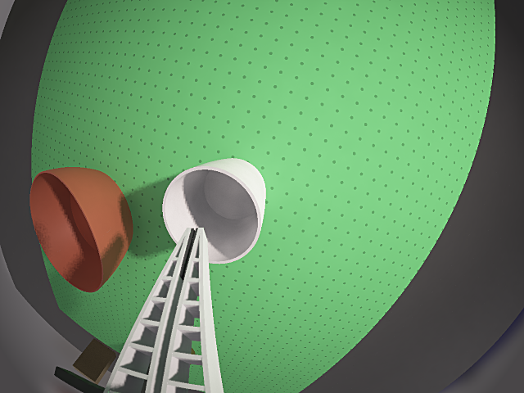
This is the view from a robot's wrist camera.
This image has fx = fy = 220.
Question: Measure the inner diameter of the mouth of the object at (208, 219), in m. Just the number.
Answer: 0.072

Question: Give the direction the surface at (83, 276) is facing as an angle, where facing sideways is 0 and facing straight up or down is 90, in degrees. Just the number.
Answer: 6

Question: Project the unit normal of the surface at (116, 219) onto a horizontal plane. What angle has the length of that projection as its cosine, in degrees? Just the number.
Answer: 11

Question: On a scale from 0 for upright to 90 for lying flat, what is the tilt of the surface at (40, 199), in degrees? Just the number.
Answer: 4

